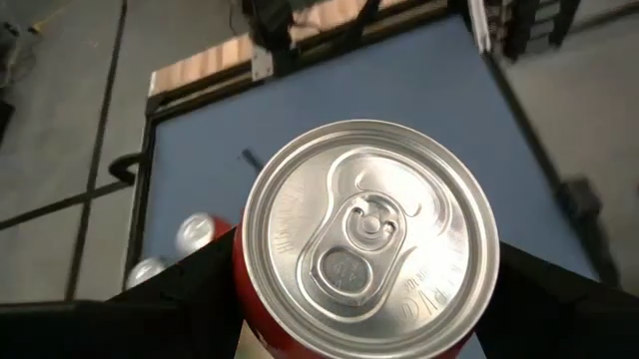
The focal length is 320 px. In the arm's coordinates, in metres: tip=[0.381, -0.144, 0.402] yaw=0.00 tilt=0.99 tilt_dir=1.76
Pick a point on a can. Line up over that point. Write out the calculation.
Can: pixel (369, 239)
Where the gripper would land: (352, 238)
Offset right in the picture ≈ 0.010 m
Offset up in the picture ≈ -0.017 m
Picture right, in the arm's axes = (cos(yaw), sin(yaw)) = (cos(0.00), sin(0.00)) = (1.000, 0.000)
Picture up, in the arm's axes = (-sin(yaw), cos(yaw)) = (0.000, 1.000)
Move = offset right · picture right + offset up · picture up = 0.010 · (1.000, 0.000) + (-0.017) · (0.000, 1.000) = (0.010, -0.017) m
New position = tip + move = (0.381, -0.144) + (0.010, -0.017) = (0.391, -0.161) m
Length of the move = √(0.010² + (-0.017)²) = 0.01972 m
Lined up before the move (within 0.02 m)? 0.01972 < 0.02, so yes
